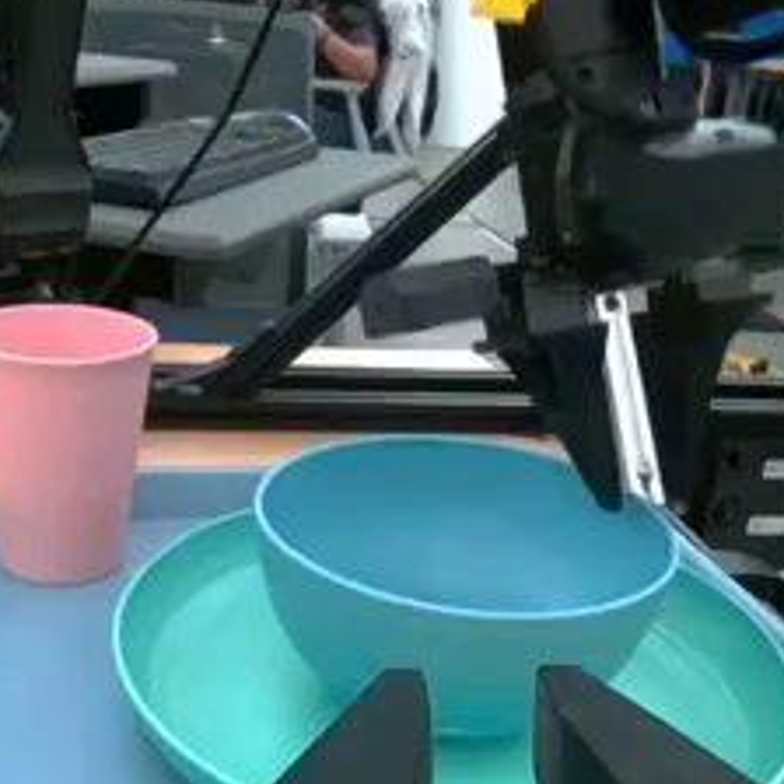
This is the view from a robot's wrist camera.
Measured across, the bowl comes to 14.6 cm.
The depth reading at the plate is 41.9 cm.
